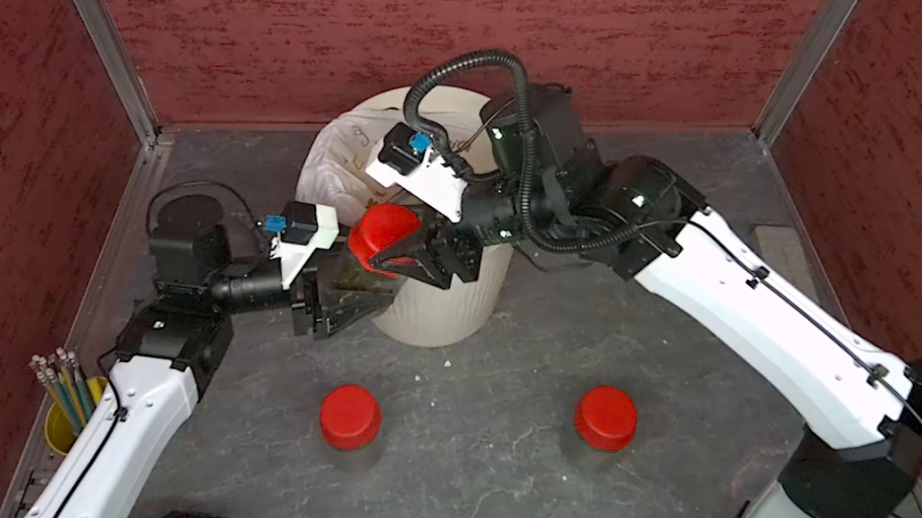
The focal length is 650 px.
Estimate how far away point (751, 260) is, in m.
0.460
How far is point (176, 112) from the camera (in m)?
1.258
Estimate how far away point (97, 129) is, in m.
1.105
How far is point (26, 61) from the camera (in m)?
0.900
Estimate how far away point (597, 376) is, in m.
0.928
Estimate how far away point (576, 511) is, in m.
0.816
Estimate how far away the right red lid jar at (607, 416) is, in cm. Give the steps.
Edge pixels: (578, 402), (636, 431)
Physical span ≈ 7.3 cm
Span in the image = √((636 - 578)² + (431 - 402)²) = 65 px
Distance from the camera = focal length · physical span / span in the image = 650 · 7.3 / 65 = 73.0 cm
